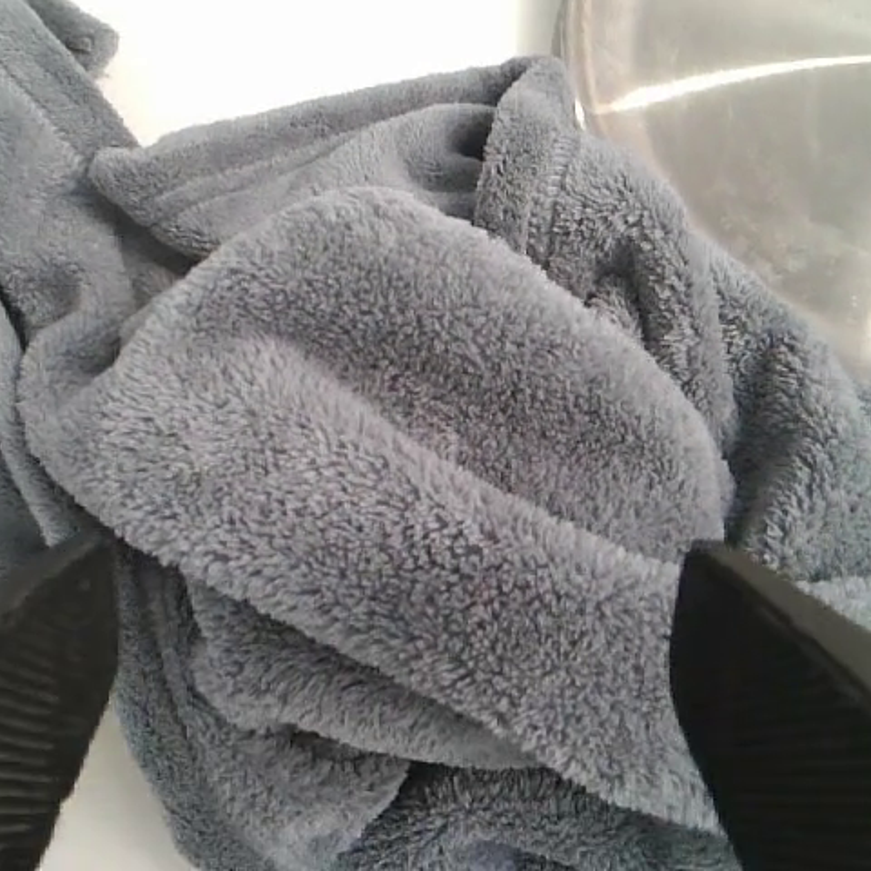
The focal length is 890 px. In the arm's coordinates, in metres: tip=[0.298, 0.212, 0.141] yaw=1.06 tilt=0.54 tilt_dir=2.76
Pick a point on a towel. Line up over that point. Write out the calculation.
Towel: pixel (403, 381)
Spot straight below the gripper: (404, 627)
Gap right in the picture ≈ -0.001 m
Gap up in the picture ≈ 0.050 m
Picture right, in the arm's axes = (cos(yaw), sin(yaw)) = (cos(1.06), sin(1.06)) = (0.489, 0.872)
Picture up, in the arm's axes = (-sin(yaw), cos(yaw)) = (-0.872, 0.489)
Move = gap right * picture right + gap up * picture up = -0.001 * (0.489, 0.872) + 0.050 * (-0.872, 0.489) = (-0.044, 0.024) m
Goal = tip + move = (0.298, 0.212) + (-0.044, 0.024) = (0.254, 0.236) m
Distance to move = sqrt((-0.044)^2 + 0.024^2) = 0.050 m
Lined up before moving (within 0.02 m)? 0.050 >= 0.02, so no
